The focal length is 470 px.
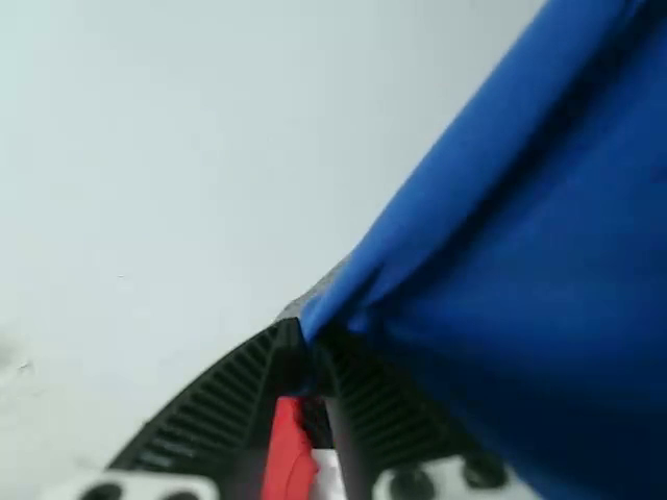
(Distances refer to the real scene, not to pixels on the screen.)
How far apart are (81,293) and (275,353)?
1.727 feet

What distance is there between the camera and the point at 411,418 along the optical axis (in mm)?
94

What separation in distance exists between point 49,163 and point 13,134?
0.143ft

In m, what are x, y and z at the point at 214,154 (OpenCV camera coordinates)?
(-0.133, -0.108, 0.526)

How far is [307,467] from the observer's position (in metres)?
0.337

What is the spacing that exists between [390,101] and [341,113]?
0.192 ft

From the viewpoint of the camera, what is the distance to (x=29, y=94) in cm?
47.7

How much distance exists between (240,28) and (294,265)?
0.277m

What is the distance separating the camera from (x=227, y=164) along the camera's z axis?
0.533m

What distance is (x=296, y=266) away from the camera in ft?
1.980

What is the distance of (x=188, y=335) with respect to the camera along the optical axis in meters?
0.616

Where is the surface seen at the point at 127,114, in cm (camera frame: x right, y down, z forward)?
(-21.5, -14.3, 49.4)

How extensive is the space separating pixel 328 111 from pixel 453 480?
0.493m

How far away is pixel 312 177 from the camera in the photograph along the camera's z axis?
0.559m

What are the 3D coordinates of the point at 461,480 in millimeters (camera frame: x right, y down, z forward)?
(21, 37, 76)

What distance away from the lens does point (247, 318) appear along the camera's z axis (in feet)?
2.034

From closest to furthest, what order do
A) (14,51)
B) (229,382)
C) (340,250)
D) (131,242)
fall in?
1. (229,382)
2. (14,51)
3. (131,242)
4. (340,250)

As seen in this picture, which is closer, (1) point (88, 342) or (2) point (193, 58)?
(2) point (193, 58)

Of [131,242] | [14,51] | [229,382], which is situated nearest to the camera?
[229,382]

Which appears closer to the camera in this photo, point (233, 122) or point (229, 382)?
point (229, 382)

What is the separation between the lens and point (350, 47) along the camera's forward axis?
501 mm

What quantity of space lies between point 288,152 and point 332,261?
0.156 metres
